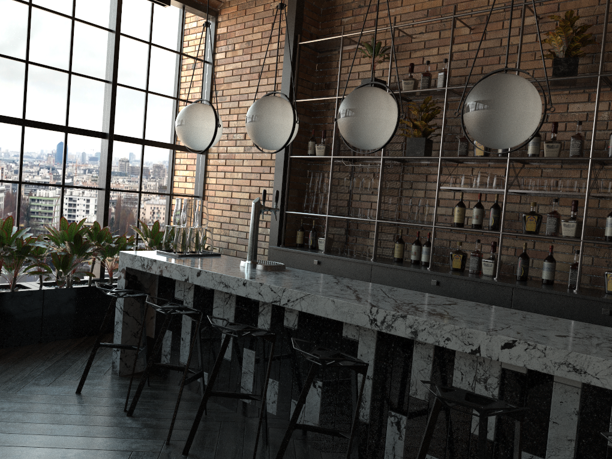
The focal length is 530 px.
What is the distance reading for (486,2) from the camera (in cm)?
453

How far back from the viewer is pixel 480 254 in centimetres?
431

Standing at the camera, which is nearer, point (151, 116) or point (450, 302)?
point (450, 302)

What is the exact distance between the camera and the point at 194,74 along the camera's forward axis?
6119 mm

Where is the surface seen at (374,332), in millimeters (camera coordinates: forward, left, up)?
(2696, -348, -520)

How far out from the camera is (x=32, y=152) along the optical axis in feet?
15.9

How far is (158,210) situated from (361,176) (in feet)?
7.54

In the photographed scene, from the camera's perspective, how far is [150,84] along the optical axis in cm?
570

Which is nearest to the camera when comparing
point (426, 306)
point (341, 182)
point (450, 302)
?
point (426, 306)

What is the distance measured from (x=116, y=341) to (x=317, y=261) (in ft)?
6.39

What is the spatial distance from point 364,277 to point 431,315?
2339mm

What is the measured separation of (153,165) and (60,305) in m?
1.88

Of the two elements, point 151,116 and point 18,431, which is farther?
point 151,116

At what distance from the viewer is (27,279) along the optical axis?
4.91m

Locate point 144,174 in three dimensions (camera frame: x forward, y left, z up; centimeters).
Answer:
(574, 175, 60)

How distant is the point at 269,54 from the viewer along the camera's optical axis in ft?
18.5

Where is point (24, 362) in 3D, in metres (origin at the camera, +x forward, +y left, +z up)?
(3.98, 2.10, -1.00)

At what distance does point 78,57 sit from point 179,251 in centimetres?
251

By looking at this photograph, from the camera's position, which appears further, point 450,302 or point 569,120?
point 569,120

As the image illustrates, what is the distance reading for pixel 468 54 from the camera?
4631 mm

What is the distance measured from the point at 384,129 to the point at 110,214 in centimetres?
365

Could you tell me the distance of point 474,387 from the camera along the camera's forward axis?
92.8 inches

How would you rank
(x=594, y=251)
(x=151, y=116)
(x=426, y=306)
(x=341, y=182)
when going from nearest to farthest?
(x=426, y=306)
(x=594, y=251)
(x=341, y=182)
(x=151, y=116)
